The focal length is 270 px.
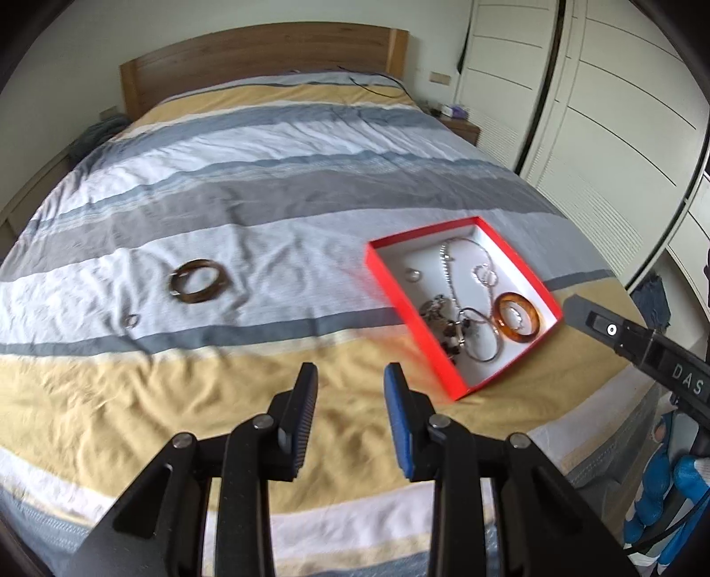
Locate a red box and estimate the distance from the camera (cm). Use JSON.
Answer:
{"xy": [448, 369], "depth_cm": 23.4}

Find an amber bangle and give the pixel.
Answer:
(518, 318)

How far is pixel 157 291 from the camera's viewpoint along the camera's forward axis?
11.35 inches

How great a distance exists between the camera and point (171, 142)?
26.44 inches

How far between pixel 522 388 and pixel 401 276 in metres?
0.20

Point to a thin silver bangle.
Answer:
(482, 337)

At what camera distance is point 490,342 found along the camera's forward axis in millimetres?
290

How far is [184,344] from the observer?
9.96 inches

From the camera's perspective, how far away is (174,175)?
0.49 metres

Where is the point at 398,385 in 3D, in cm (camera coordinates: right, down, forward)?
(1.8, 3.4, 10.1)

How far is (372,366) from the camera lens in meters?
0.26

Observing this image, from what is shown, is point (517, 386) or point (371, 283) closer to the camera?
point (517, 386)

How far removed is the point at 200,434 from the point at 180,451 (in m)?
0.18

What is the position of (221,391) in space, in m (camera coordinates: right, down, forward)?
(-0.123, 0.088, 0.227)

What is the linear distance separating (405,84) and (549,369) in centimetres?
196.7

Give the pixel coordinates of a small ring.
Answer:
[132,321]

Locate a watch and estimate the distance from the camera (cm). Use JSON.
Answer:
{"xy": [437, 311], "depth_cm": 30.5}

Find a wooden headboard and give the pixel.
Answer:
(262, 58)

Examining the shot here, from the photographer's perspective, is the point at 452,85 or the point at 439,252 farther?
the point at 452,85

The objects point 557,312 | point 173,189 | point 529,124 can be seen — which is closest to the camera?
point 557,312

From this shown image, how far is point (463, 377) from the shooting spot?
0.26 m

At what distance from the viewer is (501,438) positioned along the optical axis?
8.45 inches

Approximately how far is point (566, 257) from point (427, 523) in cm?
50.7
